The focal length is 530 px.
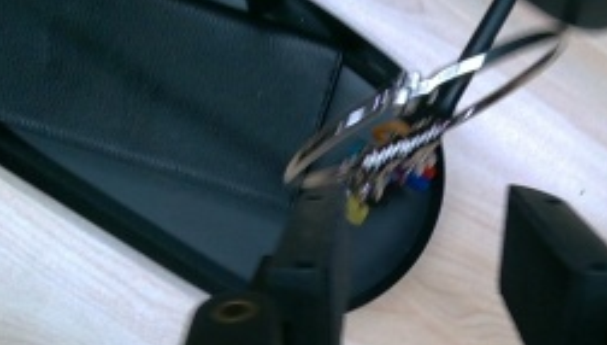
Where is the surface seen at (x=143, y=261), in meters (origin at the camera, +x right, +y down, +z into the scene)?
(-0.086, 0.050, 0.301)

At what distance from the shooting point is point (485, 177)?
0.972 ft

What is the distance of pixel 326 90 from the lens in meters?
0.287

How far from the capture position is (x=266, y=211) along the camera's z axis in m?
0.299

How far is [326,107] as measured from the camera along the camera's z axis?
0.287m

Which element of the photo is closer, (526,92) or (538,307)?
(538,307)

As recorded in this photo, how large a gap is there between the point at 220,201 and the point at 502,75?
0.178 m

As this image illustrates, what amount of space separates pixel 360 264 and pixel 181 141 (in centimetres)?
11.6

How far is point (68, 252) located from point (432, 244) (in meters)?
0.201

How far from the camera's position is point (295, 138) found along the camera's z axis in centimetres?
28.6

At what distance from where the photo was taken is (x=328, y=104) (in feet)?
0.958

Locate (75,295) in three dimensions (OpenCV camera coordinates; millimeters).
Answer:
(-122, 68, 301)

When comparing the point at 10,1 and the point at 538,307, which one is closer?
the point at 538,307

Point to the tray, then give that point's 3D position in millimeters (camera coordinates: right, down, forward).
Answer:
(114, 191), at (-101, 11, 303)

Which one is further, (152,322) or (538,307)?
(152,322)

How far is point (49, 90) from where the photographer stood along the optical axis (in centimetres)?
29.0

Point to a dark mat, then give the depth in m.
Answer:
(138, 51), 0.291 m

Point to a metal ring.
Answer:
[437,102]

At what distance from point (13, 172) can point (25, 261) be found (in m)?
0.048

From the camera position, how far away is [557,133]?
29.6cm
